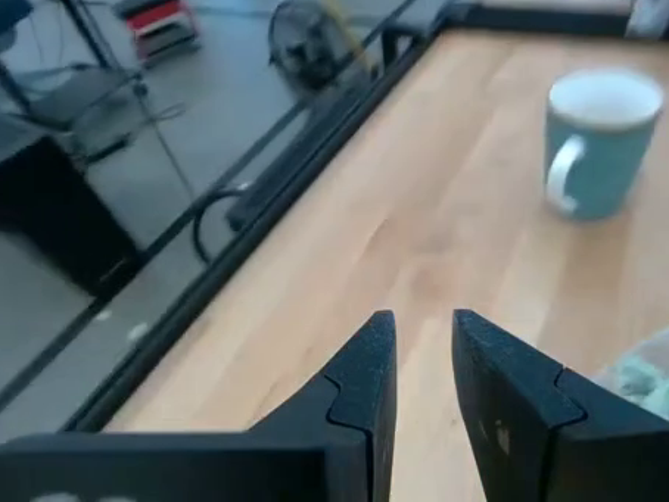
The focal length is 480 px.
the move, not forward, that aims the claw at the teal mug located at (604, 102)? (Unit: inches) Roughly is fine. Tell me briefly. About 7 inches to the right and 1 inch up.
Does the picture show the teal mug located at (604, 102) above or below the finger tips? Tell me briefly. The teal mug located at (604, 102) appears above the finger tips in the picture.
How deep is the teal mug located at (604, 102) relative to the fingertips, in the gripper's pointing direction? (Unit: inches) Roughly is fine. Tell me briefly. About 12 inches, forward only.
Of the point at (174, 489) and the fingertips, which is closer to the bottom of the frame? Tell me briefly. The point at (174, 489) is nearer the bottom of the frame than the fingertips.
